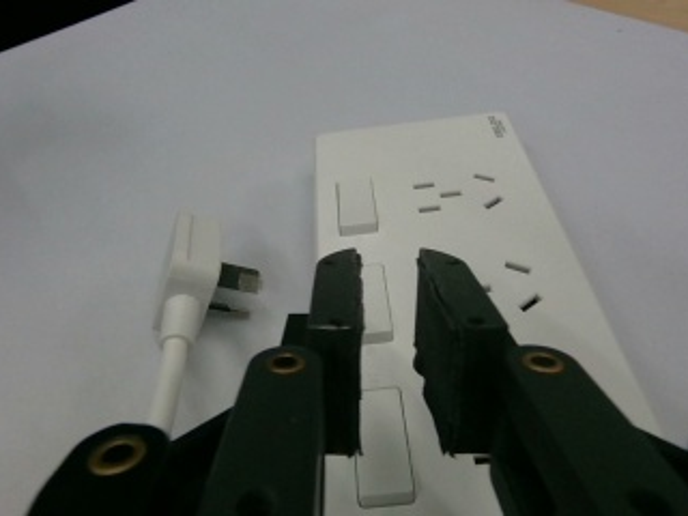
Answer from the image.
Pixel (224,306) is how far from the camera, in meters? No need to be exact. 0.17m
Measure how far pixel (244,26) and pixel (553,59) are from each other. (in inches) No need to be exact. 8in
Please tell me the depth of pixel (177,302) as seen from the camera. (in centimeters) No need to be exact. 15cm
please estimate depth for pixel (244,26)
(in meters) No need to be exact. 0.34m
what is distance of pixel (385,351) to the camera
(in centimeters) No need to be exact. 14cm
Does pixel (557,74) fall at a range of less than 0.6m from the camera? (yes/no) yes
